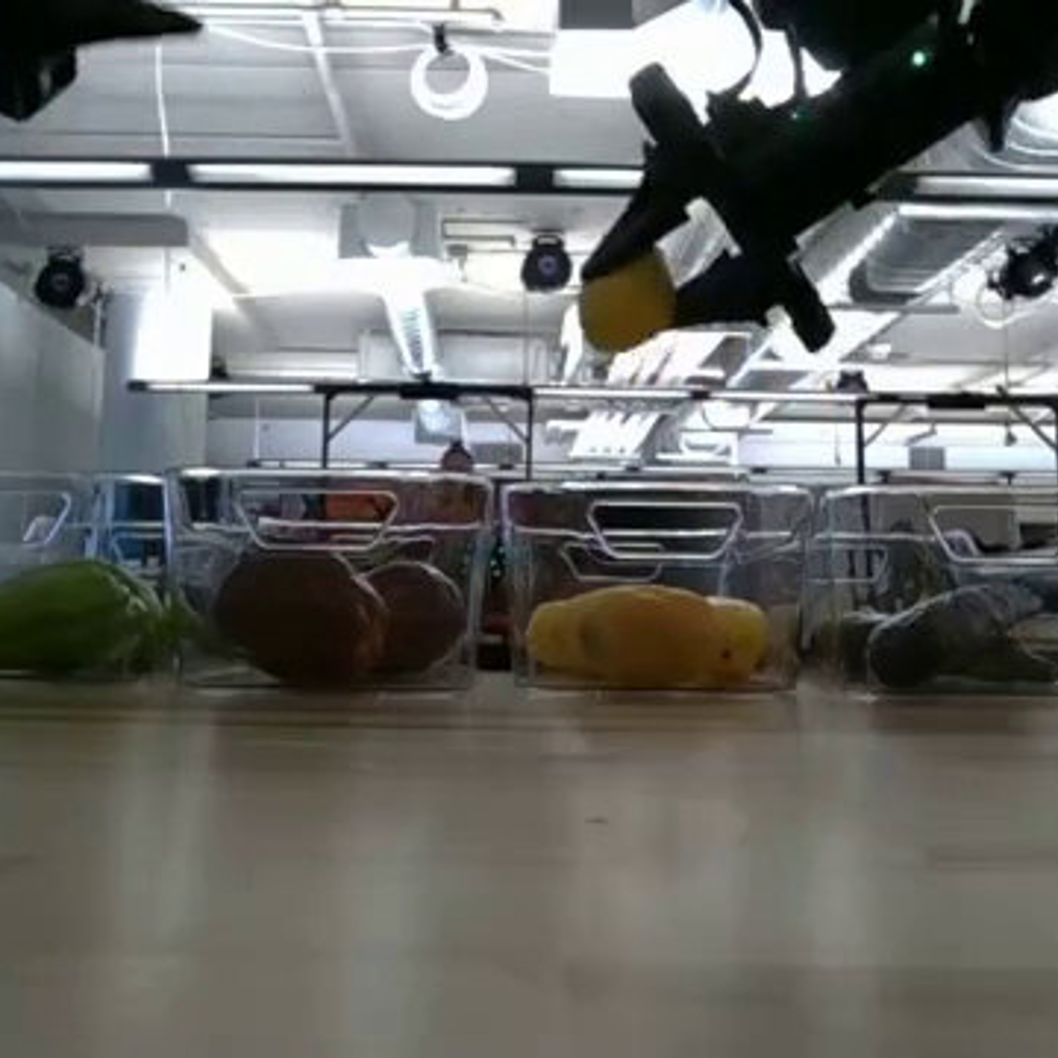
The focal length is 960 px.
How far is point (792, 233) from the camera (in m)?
0.50
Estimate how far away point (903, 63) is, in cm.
45.6
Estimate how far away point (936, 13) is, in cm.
47.7
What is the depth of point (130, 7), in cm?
42.9
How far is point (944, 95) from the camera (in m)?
0.46
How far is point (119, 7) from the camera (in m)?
0.43
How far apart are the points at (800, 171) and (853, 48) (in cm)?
7.4
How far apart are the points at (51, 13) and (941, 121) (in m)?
0.41
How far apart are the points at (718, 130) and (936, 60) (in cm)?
12.0
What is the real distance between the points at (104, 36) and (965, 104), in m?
0.40
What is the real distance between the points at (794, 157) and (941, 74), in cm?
7.2
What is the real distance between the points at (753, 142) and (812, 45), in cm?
5.6
